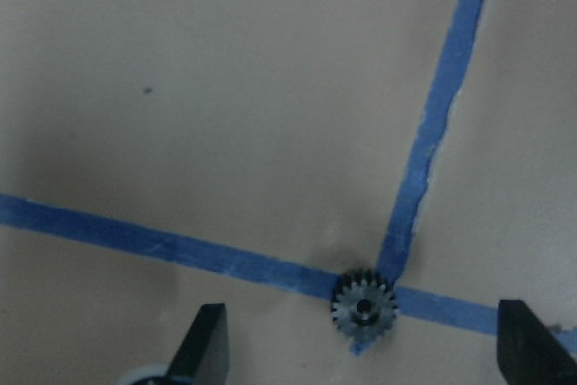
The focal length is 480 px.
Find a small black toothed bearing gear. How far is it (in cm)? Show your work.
Position in the image: (364, 309)
Endpoints: (364, 270), (364, 342)
Apparent span = 342 − 270 = 72 px
Physical span ≈ 2.5 cm
Distance from the camera = focal length × physical span / apparent span = 480 × 2.5 / 72 = 16.7 cm
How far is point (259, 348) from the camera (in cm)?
16.7
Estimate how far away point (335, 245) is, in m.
0.16
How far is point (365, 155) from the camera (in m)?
0.16
